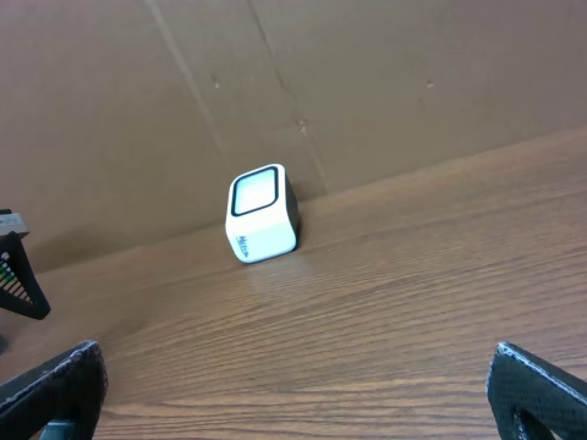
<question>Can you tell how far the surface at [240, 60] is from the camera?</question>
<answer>Approx. 22.9 inches</answer>
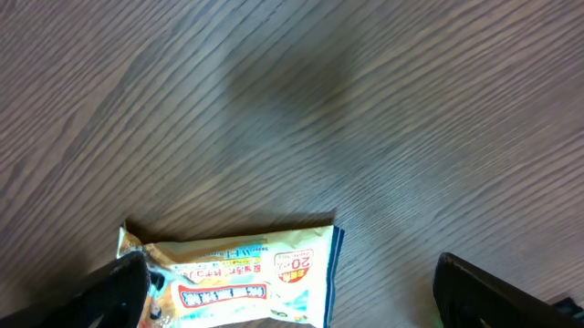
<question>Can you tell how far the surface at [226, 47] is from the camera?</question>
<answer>Approx. 9.5 inches</answer>
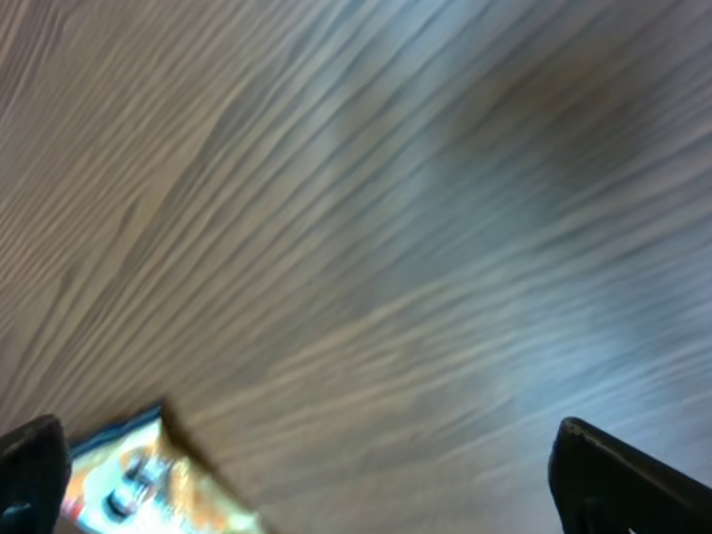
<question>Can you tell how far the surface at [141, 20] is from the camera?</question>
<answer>Approx. 8.5 inches</answer>
